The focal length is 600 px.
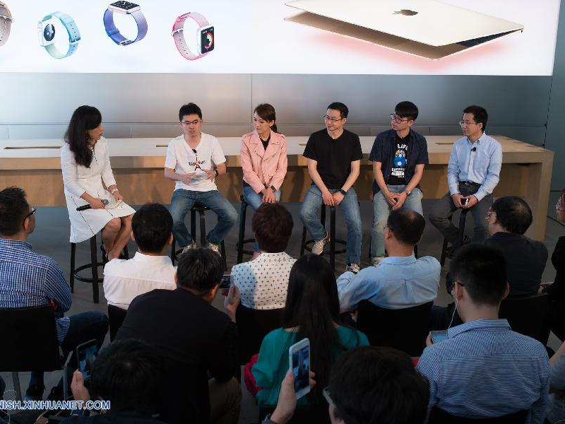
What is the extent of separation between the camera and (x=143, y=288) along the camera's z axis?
240 cm

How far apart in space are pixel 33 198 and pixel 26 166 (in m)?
0.37

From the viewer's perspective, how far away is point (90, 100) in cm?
575

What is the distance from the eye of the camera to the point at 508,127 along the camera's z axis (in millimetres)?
6367

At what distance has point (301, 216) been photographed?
428 cm

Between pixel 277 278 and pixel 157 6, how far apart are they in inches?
159

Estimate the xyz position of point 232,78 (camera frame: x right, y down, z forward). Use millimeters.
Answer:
(-489, -1315, 5859)

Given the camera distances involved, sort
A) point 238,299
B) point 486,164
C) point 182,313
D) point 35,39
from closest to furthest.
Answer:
1. point 182,313
2. point 238,299
3. point 486,164
4. point 35,39

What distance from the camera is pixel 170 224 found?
2.56m

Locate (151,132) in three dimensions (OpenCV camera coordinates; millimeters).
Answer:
(-1302, -790, 5926)

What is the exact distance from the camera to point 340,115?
13.9 feet

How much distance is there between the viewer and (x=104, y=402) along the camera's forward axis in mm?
1396

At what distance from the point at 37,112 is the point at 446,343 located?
5067mm

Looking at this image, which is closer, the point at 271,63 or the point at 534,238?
the point at 534,238

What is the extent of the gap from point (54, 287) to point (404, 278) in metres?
1.42

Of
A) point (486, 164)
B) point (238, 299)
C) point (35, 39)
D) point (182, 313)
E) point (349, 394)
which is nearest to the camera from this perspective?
point (349, 394)

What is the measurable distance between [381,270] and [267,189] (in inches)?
76.2

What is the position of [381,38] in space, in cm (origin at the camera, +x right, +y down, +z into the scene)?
(99, -174, 597)

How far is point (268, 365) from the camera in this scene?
5.99 ft

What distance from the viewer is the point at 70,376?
2.21 m

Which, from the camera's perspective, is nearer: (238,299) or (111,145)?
(238,299)

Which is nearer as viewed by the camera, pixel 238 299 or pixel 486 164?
pixel 238 299

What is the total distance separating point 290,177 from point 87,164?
5.50 ft
